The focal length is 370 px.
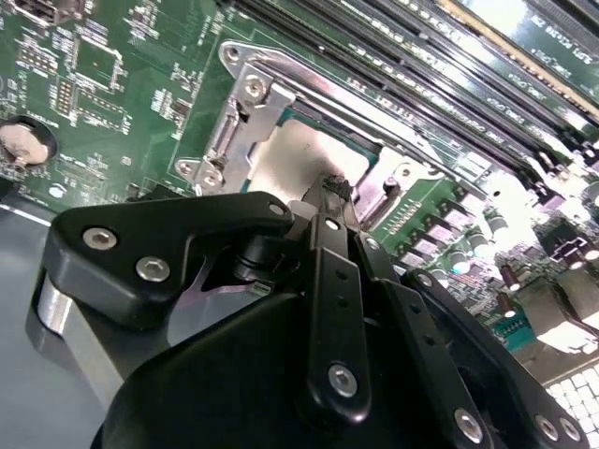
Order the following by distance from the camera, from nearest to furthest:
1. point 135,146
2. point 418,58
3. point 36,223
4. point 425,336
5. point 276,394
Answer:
point 276,394 → point 425,336 → point 418,58 → point 135,146 → point 36,223

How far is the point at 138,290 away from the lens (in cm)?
6.8

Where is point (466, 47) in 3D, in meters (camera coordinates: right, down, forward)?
(0.058, -0.060, 0.126)

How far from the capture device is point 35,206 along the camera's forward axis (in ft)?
0.62

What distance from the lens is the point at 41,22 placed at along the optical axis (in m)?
0.13

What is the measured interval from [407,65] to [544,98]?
53 mm

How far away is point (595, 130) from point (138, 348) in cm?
16.8

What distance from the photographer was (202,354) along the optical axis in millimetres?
64

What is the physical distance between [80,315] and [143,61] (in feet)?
0.35

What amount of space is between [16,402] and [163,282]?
31.8cm

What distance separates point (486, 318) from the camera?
0.712 ft

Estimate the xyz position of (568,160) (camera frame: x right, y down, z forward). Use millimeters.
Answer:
(102, -24, 139)

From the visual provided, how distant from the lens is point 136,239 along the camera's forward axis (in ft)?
0.25

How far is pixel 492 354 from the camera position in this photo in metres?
0.10

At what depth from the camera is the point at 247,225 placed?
101 mm

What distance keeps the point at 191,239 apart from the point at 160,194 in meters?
0.10

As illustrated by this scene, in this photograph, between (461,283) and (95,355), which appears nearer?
(95,355)

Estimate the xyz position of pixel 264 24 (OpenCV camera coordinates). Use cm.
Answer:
(-1.2, -6.8, 12.6)

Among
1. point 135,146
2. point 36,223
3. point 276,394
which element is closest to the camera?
point 276,394

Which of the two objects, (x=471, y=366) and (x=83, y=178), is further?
(x=83, y=178)

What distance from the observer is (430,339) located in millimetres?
84

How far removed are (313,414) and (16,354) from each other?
32.2 cm

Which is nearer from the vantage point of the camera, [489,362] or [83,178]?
[489,362]
